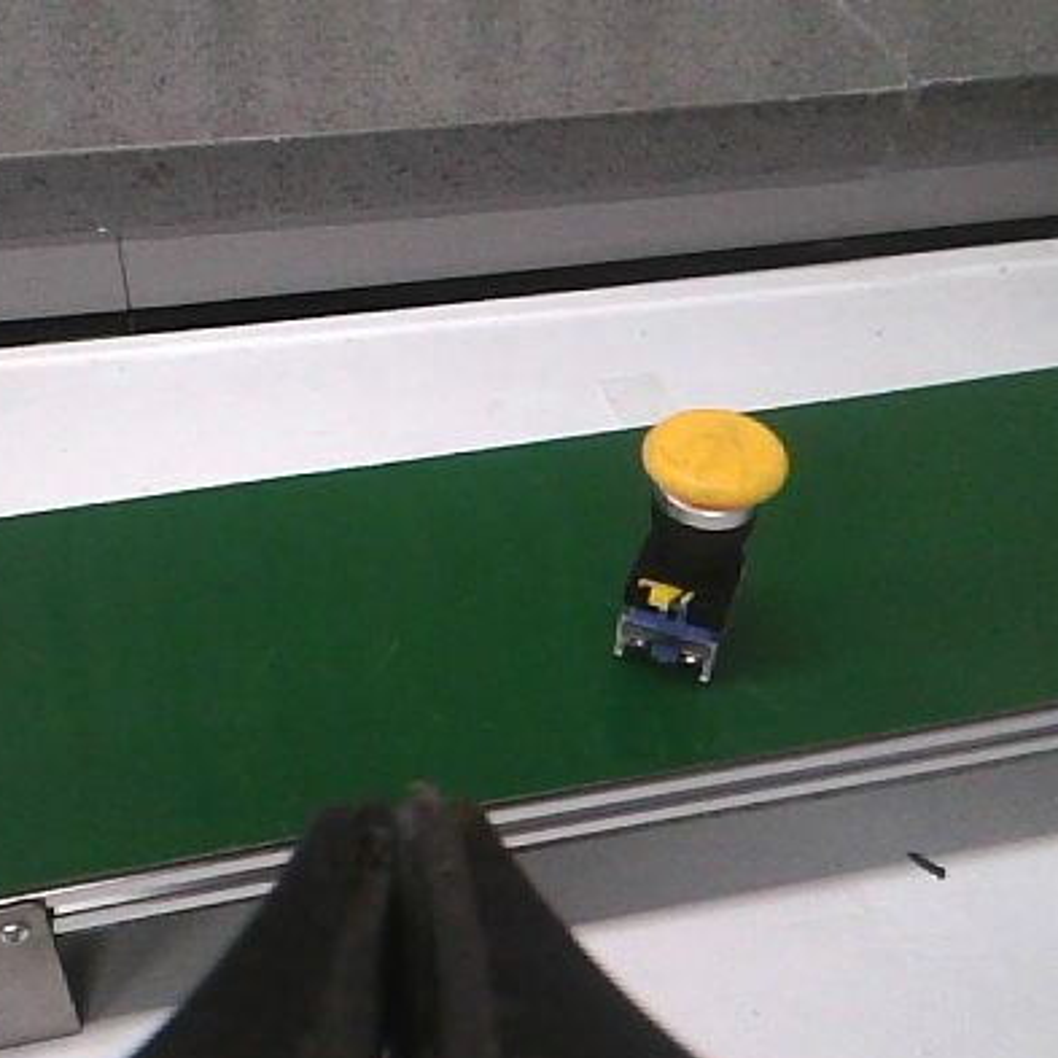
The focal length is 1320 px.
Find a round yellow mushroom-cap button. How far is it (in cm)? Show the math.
Pixel: (717, 459)
Opposite edges: (644, 460), (787, 460)
Size in the image = 787 − 644 = 143 px
Actual size ≈ 3.7 cm
Depth = focal length × actual size ÷ size in the image = 1320 × 3.7 ÷ 143 = 34.2 cm
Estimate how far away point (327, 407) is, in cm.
59.8
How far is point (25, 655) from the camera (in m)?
0.399
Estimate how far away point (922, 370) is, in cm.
61.9
